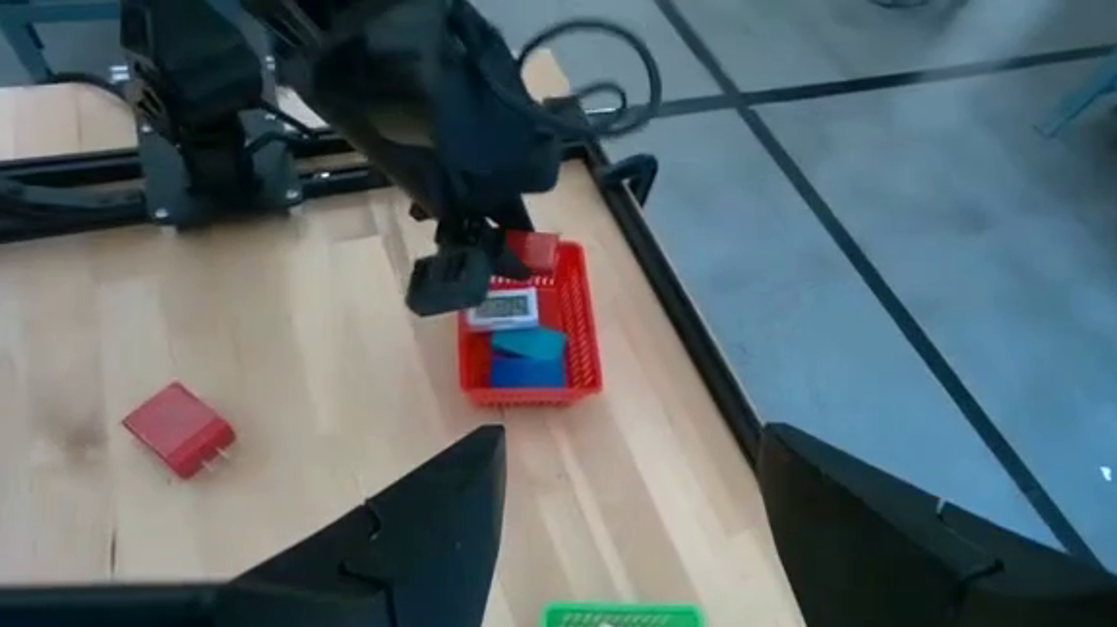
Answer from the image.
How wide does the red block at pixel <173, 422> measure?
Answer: 5.9 cm
